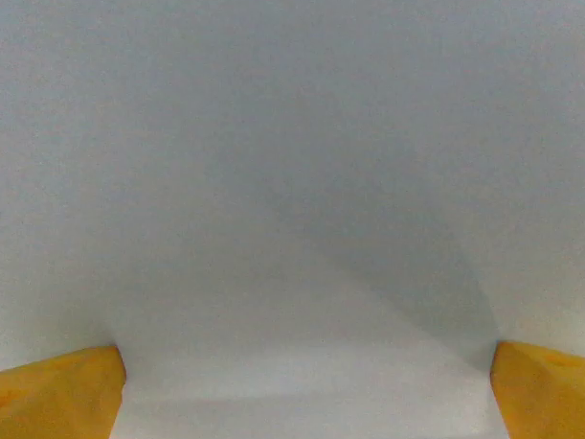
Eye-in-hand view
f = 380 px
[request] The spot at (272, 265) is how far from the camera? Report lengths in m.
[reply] 0.08 meters
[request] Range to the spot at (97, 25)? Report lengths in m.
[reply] 0.06 meters
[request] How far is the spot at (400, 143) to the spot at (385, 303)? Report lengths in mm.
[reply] 37 millimeters
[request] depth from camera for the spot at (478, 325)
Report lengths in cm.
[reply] 9 centimeters
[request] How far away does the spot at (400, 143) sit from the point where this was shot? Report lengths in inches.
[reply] 3 inches
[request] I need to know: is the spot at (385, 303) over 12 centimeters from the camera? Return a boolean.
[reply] false
